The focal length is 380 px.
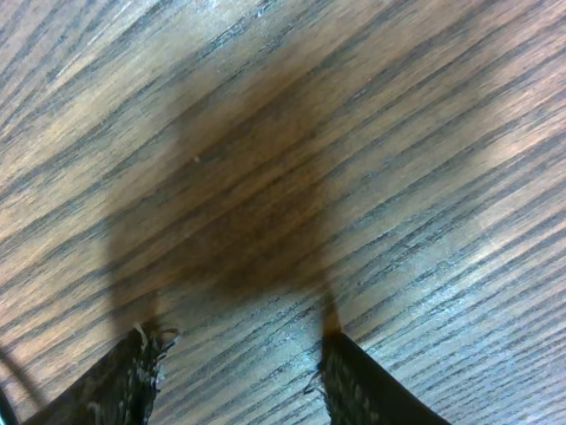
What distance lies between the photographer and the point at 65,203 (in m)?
0.085

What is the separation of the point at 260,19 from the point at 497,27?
0.148 feet

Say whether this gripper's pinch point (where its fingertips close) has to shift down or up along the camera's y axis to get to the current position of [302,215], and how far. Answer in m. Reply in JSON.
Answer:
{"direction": "up", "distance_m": 0.034}

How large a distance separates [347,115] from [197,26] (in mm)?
35

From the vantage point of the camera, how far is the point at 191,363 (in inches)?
3.94

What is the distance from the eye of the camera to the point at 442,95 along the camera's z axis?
80mm

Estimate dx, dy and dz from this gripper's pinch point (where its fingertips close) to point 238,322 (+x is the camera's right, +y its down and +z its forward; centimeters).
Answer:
(-0.2, -0.7, 0.2)

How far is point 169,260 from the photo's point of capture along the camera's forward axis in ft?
0.296

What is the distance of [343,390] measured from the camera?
81 mm

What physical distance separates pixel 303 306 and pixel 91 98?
68 mm

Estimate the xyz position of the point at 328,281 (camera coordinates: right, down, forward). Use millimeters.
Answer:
(11, 16, 93)

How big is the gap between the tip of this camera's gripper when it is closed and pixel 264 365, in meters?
0.010

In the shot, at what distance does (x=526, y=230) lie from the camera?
0.090m

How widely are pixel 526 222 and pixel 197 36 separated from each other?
0.266 ft

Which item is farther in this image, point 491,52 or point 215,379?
point 215,379

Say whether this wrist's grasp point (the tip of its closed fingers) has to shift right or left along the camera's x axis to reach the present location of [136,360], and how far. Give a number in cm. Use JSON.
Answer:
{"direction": "left", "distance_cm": 2.0}

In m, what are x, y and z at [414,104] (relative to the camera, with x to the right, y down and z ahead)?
(0.026, -0.022, 0.080)

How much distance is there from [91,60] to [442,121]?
0.074 metres

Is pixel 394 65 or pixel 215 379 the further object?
pixel 215 379

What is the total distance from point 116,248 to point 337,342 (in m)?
0.056

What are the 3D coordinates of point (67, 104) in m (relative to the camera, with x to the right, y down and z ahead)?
(-0.046, -0.023, 0.078)

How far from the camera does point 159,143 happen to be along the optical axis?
8.1 centimetres

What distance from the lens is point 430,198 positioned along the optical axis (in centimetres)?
8.7

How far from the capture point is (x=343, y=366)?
80 mm
